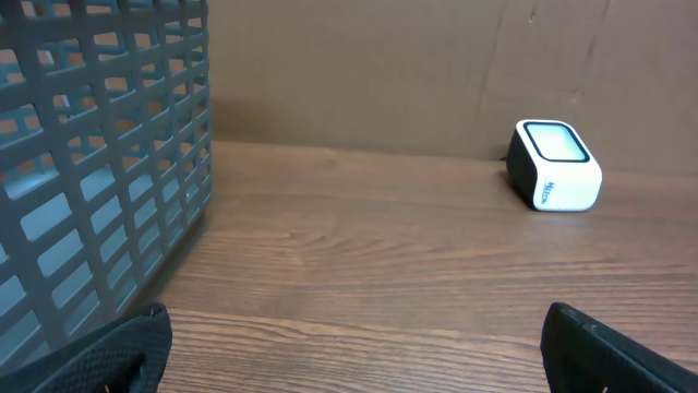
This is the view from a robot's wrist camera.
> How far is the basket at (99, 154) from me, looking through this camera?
I'd estimate 199 millimeters.
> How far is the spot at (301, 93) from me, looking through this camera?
I'd estimate 592 millimeters.
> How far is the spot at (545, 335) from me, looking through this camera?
I'd estimate 86 millimeters.
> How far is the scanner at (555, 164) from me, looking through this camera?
I'd estimate 456 millimeters.
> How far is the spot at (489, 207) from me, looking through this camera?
I'd estimate 475 millimeters.
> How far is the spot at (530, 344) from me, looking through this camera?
I'd estimate 290 millimeters.
